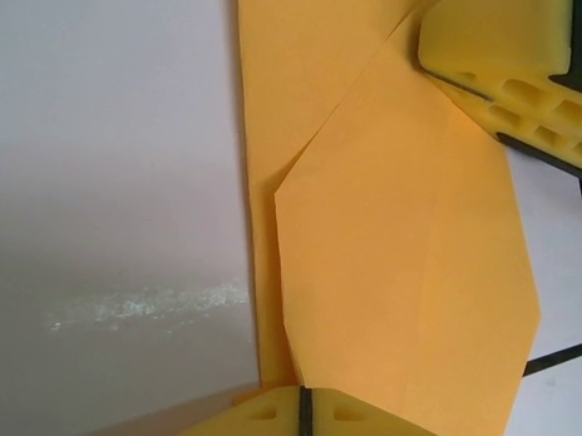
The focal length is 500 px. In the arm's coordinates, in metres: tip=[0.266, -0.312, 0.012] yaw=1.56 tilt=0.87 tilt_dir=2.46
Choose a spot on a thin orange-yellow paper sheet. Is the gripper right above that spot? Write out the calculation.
Thin orange-yellow paper sheet: pixel (391, 248)
Spot straight below the gripper: (289, 409)
Offset right in the image ≈ 0.028 m
Offset up in the image ≈ 0.034 m
Image right, in the arm's axes = (cos(yaw), sin(yaw)) = (cos(1.56), sin(1.56)) = (0.011, 1.000)
Image up, in the arm's axes = (-sin(yaw), cos(yaw)) = (-1.000, 0.011)
Move = offset right × image right + offset up × image up = 0.028 × (0.011, 1.000) + 0.034 × (-1.000, 0.011) = (-0.034, 0.028) m
Target = tip + move = (0.266, -0.312) + (-0.034, 0.028) = (0.232, -0.284) m
Distance to move = √((-0.034)² + 0.028²) = 0.044 m
Lined up (within 0.02 m)? 0.044 ≥ 0.02, so no
